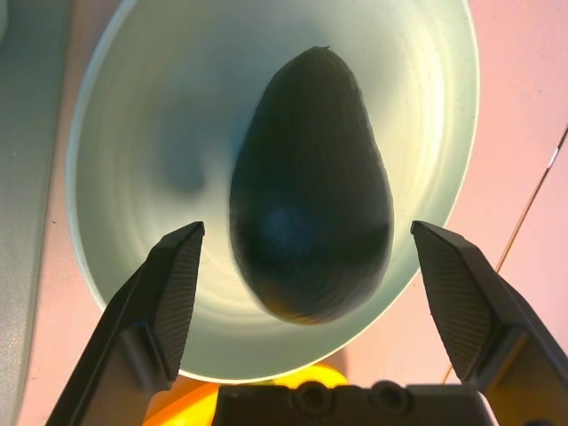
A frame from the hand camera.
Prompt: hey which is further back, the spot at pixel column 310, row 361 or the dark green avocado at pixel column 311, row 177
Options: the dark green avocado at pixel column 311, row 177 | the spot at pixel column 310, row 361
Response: the spot at pixel column 310, row 361

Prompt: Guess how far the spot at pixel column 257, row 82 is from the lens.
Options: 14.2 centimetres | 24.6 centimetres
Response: 14.2 centimetres

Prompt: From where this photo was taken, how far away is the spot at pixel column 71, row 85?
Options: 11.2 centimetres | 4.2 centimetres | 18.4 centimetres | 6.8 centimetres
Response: 11.2 centimetres

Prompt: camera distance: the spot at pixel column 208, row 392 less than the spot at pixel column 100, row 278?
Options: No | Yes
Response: No

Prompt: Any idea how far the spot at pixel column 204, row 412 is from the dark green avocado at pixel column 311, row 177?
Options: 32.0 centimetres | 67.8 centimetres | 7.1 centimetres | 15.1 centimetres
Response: 15.1 centimetres

